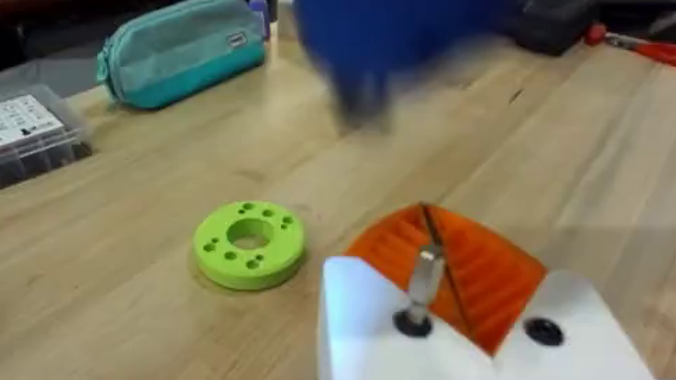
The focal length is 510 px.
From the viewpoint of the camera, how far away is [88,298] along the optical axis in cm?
36.1

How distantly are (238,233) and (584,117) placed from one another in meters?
0.46

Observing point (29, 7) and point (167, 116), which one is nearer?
point (167, 116)

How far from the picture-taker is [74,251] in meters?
0.40

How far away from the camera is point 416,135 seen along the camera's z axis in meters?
0.58

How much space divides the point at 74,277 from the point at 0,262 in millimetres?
67

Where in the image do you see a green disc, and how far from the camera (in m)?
[249,242], 0.416 m

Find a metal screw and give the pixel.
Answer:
(422,294)

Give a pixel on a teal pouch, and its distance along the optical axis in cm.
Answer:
(175, 45), 61.0 cm

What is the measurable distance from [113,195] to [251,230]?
147 millimetres

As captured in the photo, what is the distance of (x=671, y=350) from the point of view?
0.36 meters

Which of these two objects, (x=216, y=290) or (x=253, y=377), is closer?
(x=253, y=377)

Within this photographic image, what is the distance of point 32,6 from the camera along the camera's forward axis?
1274 millimetres

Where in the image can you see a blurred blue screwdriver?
[415,14]

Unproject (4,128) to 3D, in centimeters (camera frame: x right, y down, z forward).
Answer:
(-32.9, -6.1, 47.9)

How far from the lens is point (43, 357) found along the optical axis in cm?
32.0

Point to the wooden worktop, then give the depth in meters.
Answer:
(110, 334), 0.337 meters

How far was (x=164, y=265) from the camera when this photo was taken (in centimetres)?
39.4

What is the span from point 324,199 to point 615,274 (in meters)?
0.25

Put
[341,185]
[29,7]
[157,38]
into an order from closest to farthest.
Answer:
[341,185] → [157,38] → [29,7]

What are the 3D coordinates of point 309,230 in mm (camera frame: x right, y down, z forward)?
(-25, 35, 440)

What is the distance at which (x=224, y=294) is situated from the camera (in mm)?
375
